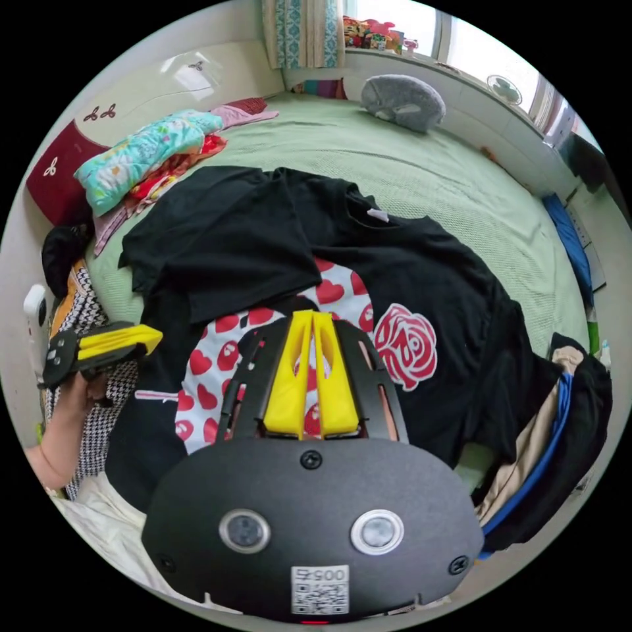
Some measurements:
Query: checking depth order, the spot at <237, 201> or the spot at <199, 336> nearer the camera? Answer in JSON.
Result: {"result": "spot at <199, 336>"}
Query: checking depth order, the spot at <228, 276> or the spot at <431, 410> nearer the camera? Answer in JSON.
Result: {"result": "spot at <431, 410>"}
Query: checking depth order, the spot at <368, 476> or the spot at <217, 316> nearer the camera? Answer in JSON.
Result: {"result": "spot at <368, 476>"}
